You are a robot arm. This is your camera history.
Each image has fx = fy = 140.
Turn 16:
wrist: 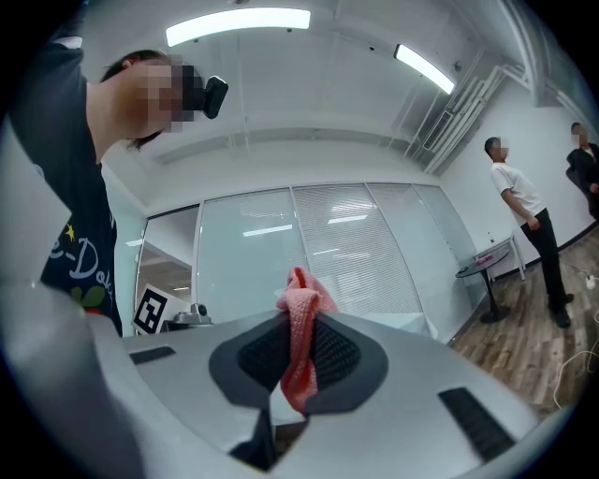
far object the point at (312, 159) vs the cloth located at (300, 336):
point at (312, 159)
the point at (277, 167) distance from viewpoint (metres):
1.89
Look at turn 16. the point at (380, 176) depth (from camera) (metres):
2.07
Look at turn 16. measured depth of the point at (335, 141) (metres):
2.44
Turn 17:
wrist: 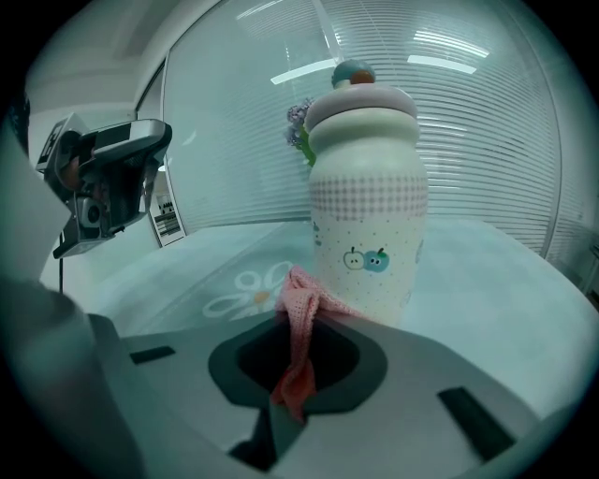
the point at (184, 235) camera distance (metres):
0.84
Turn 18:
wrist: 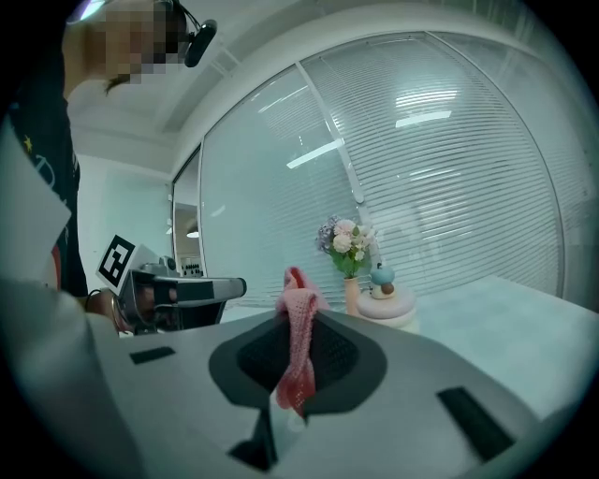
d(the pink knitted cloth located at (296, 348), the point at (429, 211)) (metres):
0.57
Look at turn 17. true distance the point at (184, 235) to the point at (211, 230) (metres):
0.48
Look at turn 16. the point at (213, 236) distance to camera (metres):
1.35
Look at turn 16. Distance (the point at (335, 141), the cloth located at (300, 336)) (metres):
3.18
